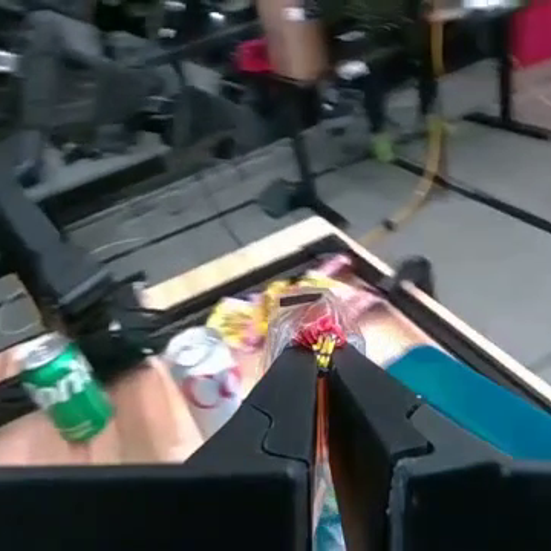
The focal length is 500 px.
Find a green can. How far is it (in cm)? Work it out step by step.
Location: (69, 397)
Edges: (32, 342), (97, 433)
Span in the image = sqrt((97 - 32)^2 + (433 - 342)^2) = 112 px
True span: about 12.8 cm
Depth = focal length * true span / span in the image = 500 * 12.8 / 112 = 57.1 cm
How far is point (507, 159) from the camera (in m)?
2.77
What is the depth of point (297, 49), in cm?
221.6
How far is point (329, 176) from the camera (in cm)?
317.7
